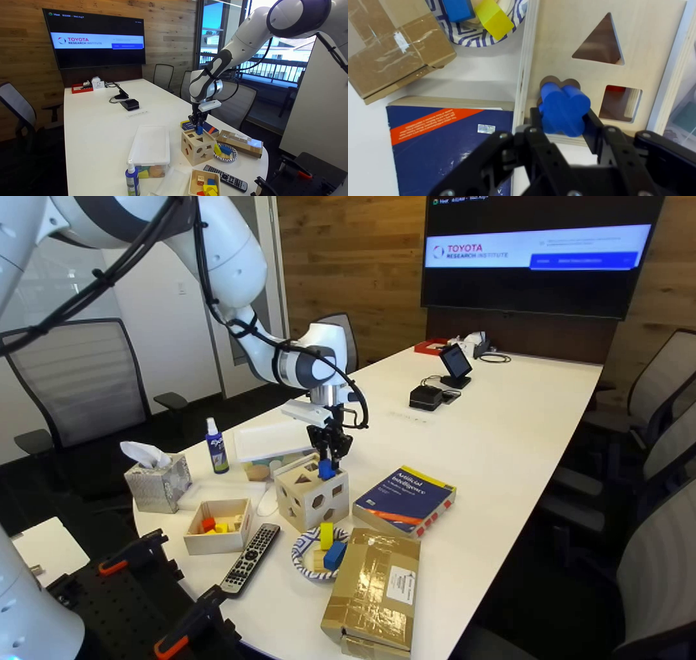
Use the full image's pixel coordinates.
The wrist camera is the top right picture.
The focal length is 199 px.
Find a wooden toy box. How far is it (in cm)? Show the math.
Position in the image: (598, 74)
Opposite edges: (522, 56), (682, 69)
Size in pixels = sqrt((682 - 522)^2 + (69 - 56)^2) = 161 px
Physical size ≈ 14.0 cm
Depth = focal length * physical size / size in pixels = 199 * 14.0 / 161 = 17.3 cm
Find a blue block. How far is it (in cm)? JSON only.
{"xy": [564, 110], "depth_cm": 15.2}
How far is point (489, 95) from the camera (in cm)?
32.8
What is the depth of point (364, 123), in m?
0.35
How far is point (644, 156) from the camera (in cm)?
11.5
